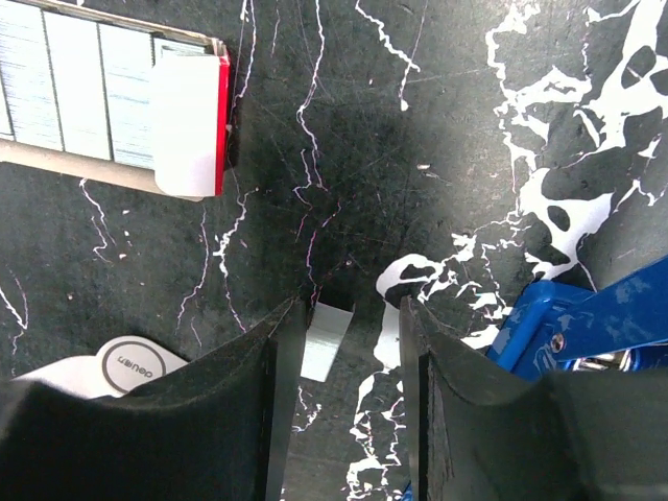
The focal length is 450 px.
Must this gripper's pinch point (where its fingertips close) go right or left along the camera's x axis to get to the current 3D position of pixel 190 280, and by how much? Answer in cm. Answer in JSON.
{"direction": "left", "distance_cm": 5.3}

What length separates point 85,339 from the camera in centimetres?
17.5

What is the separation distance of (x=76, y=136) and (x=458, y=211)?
0.106m

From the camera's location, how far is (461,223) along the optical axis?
132mm

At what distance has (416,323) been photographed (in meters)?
0.114

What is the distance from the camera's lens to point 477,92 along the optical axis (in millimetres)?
113

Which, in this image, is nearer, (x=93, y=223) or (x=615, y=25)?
(x=615, y=25)

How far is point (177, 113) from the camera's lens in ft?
0.355

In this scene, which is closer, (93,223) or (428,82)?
(428,82)

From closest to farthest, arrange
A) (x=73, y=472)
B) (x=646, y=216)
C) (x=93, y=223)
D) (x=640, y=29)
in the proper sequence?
(x=73, y=472)
(x=640, y=29)
(x=646, y=216)
(x=93, y=223)

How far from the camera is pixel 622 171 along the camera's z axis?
11.8 cm

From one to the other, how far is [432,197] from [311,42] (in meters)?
0.052

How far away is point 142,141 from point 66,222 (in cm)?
4.6

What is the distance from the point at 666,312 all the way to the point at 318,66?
9.8cm

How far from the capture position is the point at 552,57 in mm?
107

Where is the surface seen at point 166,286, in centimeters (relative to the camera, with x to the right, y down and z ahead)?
(-5.6, 1.2, 15.7)

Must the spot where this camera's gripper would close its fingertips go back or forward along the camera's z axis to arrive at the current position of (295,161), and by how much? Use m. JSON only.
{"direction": "back", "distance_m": 0.020}

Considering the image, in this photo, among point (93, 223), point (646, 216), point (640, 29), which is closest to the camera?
point (640, 29)

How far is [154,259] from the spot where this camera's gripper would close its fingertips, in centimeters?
6.5

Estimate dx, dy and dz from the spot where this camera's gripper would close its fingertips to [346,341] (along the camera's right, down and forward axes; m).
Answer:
(-0.001, 0.013, 0.012)

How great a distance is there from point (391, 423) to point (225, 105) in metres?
0.134

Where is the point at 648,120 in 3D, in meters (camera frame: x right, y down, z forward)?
(0.082, -0.034, 0.111)

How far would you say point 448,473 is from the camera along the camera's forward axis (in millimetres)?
62

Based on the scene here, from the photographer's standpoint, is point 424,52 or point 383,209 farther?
point 383,209

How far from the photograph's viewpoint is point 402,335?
5.27 inches

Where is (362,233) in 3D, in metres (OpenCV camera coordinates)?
(0.009, -0.005, 0.138)

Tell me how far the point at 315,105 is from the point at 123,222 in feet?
0.236
